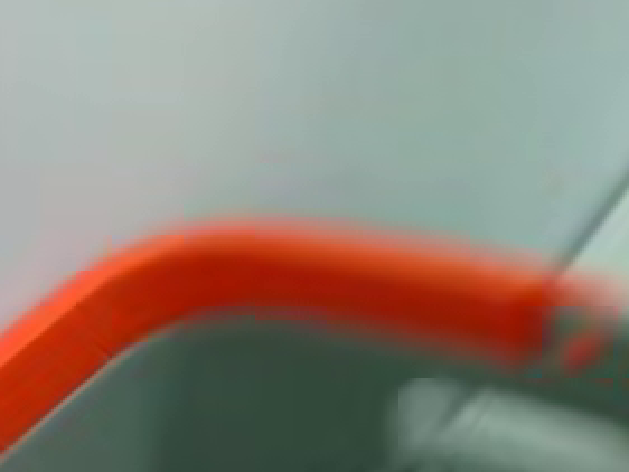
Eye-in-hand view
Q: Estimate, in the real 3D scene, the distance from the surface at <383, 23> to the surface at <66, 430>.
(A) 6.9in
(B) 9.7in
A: A
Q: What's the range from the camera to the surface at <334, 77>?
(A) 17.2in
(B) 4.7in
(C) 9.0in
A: A
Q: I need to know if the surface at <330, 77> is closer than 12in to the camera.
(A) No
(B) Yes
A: A
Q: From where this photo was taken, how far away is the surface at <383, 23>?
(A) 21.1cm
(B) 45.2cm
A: B
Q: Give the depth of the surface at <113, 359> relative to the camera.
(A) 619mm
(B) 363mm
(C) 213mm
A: B
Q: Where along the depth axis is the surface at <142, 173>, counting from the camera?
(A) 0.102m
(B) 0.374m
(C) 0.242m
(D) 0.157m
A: B
